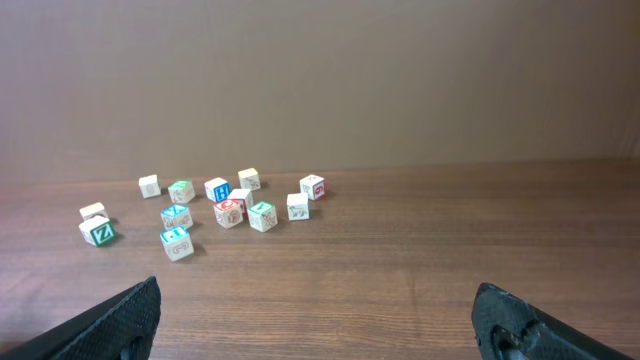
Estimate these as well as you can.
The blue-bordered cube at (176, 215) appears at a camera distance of 0.465 m.
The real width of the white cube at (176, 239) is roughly 0.032 m.
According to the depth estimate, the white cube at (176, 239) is 0.410 m from the camera.
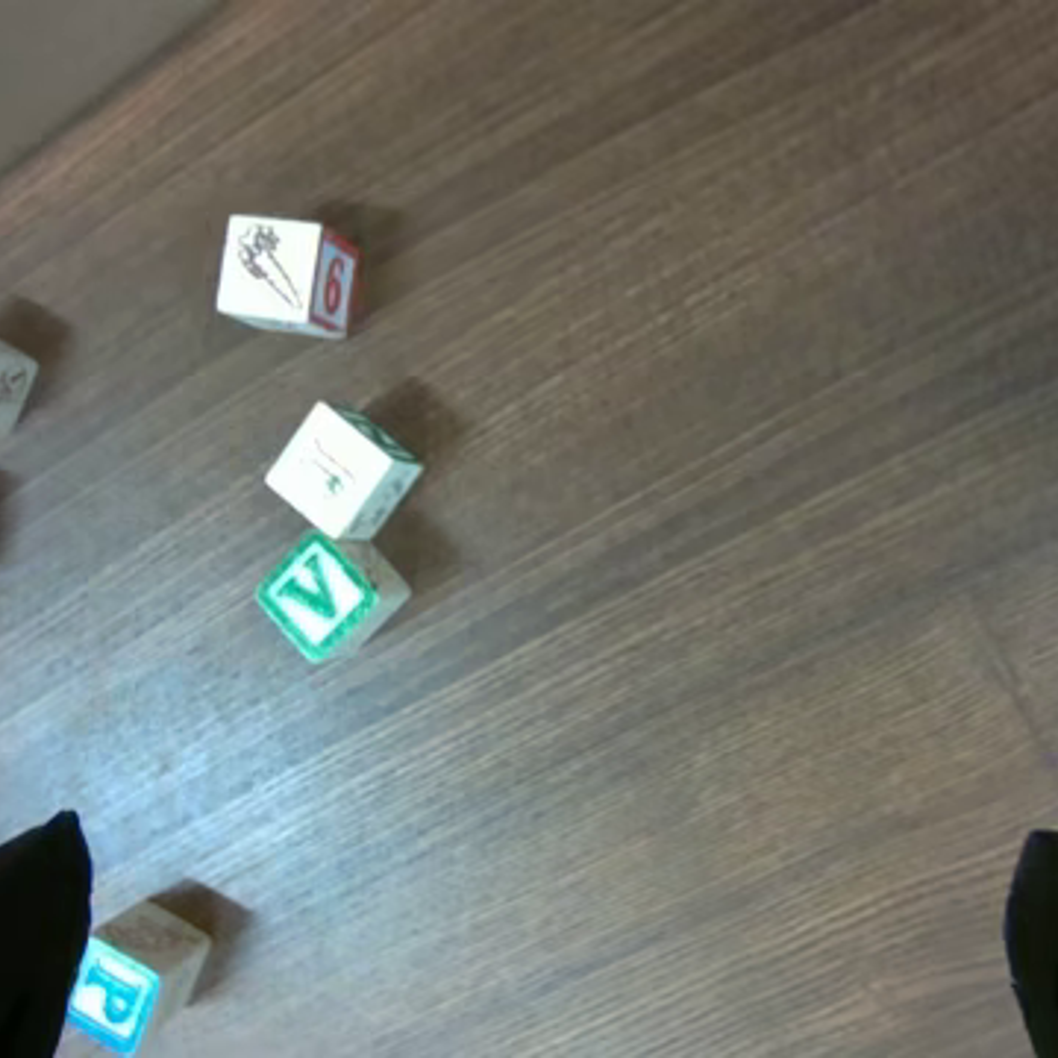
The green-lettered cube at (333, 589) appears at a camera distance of 0.279 m.
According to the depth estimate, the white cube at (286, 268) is 0.281 m from the camera.
